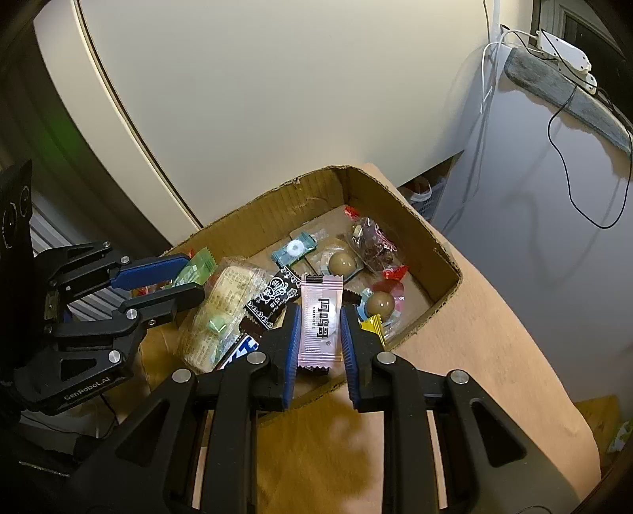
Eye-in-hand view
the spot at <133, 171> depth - 16.5 cm
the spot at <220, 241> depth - 22.4 cm
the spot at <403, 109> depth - 31.2 cm
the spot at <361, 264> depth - 22.6 cm
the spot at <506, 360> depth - 16.5 cm
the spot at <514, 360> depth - 16.2 cm
